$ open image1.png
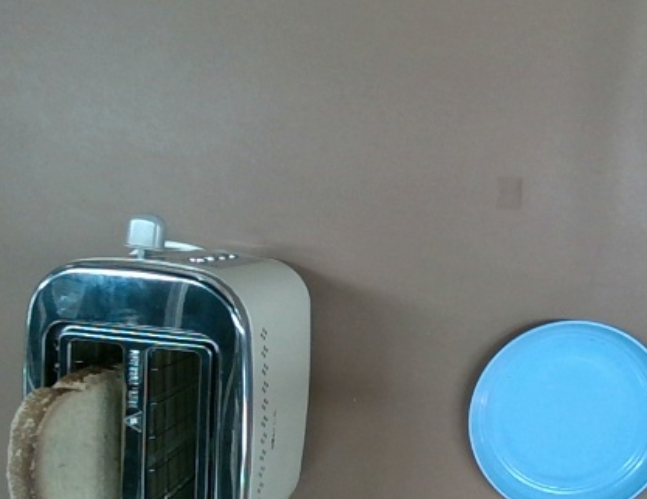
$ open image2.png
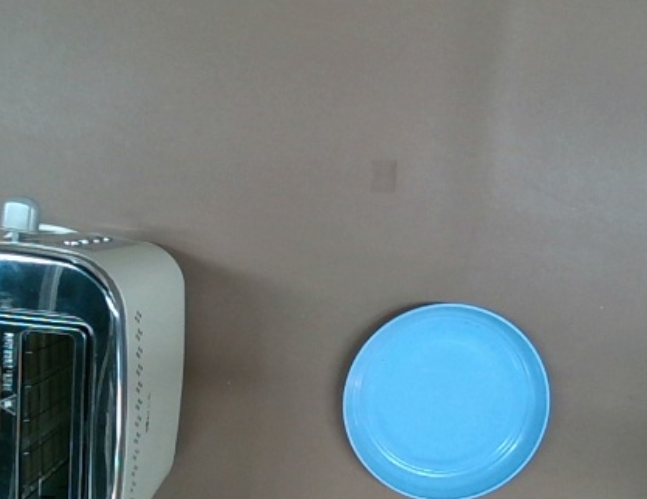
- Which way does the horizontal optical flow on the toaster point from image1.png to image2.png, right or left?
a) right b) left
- b
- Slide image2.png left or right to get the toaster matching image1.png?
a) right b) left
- a
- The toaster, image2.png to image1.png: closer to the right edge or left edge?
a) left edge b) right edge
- b
